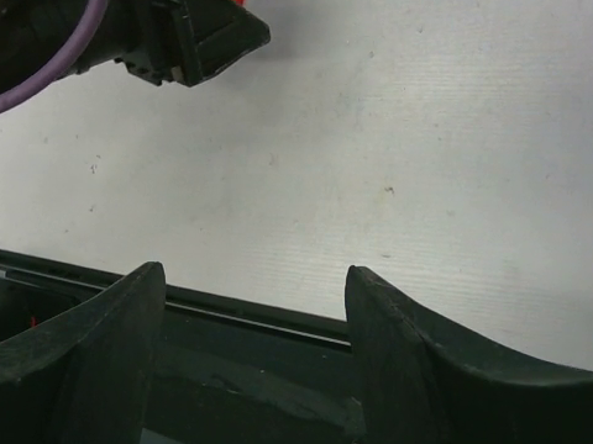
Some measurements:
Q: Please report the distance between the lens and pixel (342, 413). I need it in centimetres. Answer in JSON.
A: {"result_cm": 40.3}
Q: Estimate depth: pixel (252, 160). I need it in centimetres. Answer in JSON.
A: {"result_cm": 41.4}
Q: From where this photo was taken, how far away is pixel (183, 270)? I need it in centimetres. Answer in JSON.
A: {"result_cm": 46.1}
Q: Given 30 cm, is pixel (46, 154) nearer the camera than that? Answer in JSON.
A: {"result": false}
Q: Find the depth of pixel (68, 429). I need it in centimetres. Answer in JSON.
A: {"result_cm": 7.3}
